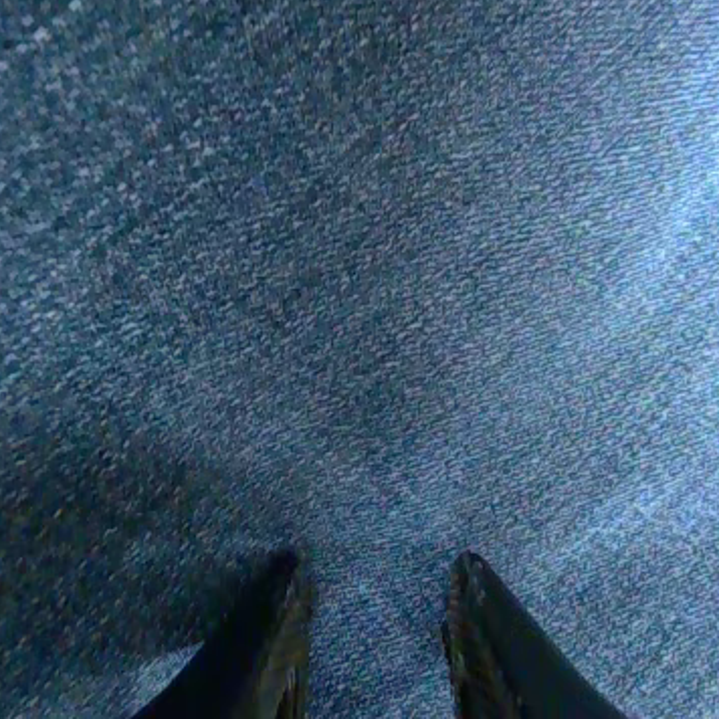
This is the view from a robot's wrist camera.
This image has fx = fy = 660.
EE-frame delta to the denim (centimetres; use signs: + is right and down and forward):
(-0.1, -4.4, 1.0)
